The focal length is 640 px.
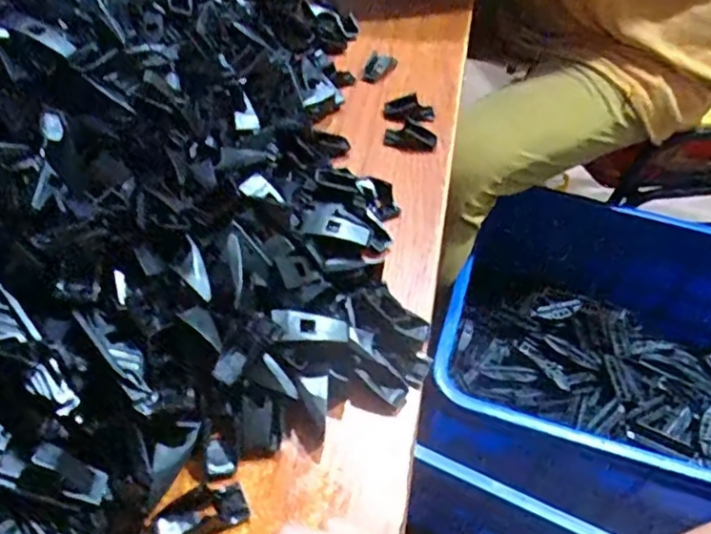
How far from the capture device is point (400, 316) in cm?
37.1

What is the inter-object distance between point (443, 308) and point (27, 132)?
1.787 ft

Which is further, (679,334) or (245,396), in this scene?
(679,334)

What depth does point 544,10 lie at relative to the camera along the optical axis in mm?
768

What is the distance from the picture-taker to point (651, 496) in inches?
27.06

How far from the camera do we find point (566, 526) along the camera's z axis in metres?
0.612

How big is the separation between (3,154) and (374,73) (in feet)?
1.059

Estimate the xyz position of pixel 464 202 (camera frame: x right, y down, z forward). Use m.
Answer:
(0.123, -0.072, 0.723)

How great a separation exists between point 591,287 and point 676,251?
13.2 cm

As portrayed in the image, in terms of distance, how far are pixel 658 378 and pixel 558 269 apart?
0.249 metres

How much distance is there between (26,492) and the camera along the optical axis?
0.259m

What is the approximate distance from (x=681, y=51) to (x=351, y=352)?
26.88 inches

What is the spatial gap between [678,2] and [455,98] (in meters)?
0.431

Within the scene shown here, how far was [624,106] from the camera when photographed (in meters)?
0.777

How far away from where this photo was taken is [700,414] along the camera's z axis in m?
0.790

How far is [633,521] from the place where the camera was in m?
0.704

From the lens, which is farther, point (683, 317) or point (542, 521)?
point (683, 317)

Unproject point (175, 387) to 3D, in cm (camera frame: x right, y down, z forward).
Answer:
(-8.5, 5.7, 30.4)

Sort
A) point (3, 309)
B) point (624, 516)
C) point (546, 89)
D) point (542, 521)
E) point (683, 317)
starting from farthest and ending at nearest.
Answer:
point (683, 317)
point (546, 89)
point (624, 516)
point (542, 521)
point (3, 309)

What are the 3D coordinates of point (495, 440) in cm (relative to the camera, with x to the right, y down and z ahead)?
(15.5, 19.2, 71.4)

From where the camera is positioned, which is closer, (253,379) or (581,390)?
(253,379)

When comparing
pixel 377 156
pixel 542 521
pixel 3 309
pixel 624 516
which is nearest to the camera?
pixel 3 309

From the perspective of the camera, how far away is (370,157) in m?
0.493
